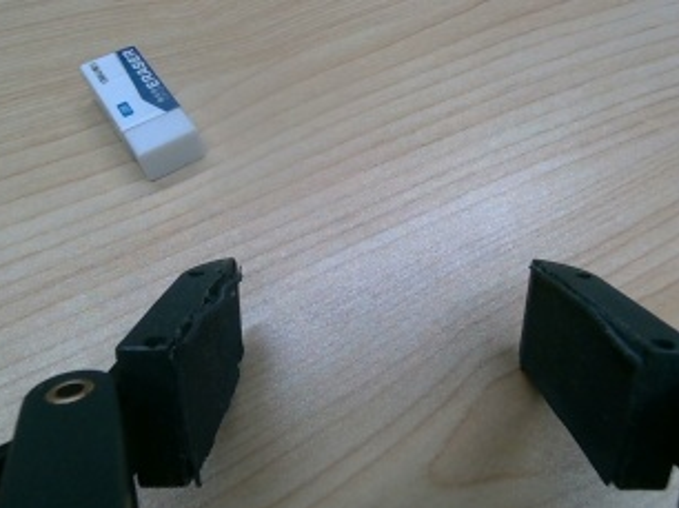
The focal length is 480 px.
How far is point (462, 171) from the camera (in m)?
0.13
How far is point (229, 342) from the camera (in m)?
0.09
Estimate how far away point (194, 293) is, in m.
0.08
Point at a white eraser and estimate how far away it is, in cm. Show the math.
Pixel: (156, 127)
Endpoints: (119, 125), (169, 93)
Size in pixels = sqrt((169 - 119)^2 + (125 - 93)^2) = 59 px
Actual size ≈ 1.6 cm
Distance = focal length * actual size / size in pixels = 480 * 1.6 / 59 = 13.0 cm
